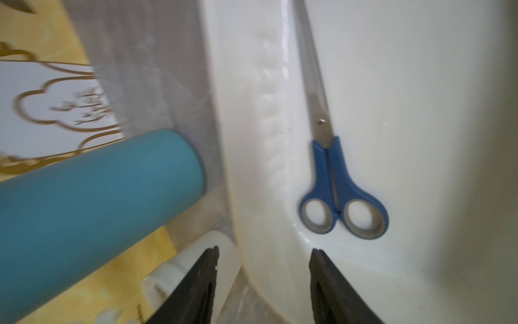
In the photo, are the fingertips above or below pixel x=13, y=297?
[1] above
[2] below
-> 1
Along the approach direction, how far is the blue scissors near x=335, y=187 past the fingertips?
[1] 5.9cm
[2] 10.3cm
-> 1
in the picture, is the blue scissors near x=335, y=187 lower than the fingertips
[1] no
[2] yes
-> 1
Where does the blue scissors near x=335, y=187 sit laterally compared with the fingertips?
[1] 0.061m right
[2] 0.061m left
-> 1
